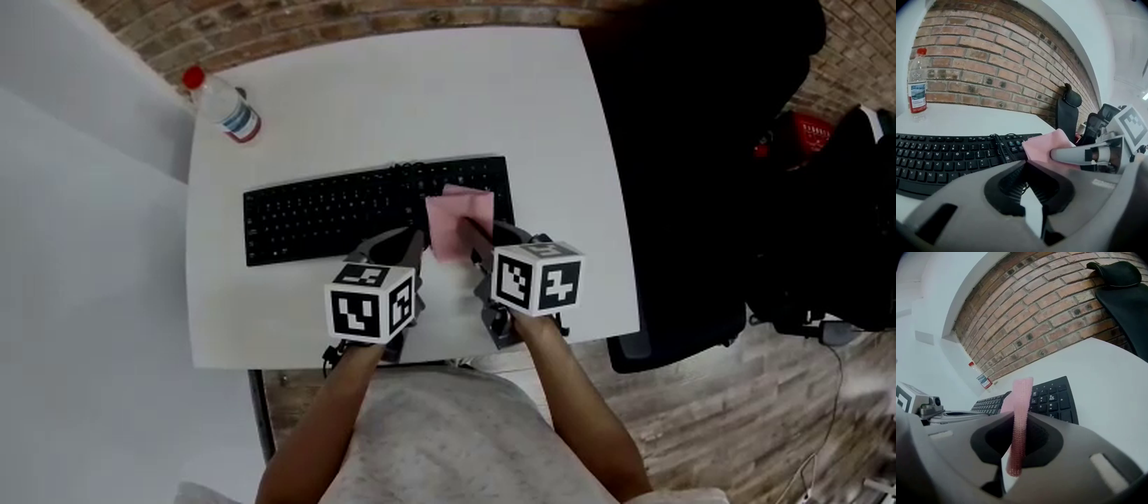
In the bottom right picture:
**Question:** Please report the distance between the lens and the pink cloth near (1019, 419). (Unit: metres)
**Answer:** 0.084 metres

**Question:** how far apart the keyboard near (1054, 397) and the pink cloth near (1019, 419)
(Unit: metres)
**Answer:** 0.075 metres

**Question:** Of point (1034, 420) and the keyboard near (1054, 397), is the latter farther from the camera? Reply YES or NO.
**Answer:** YES

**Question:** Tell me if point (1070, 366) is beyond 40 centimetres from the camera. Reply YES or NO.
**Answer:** NO

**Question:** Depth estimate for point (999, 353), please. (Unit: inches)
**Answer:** 20.4 inches

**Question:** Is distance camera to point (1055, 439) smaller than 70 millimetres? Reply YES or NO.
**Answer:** YES

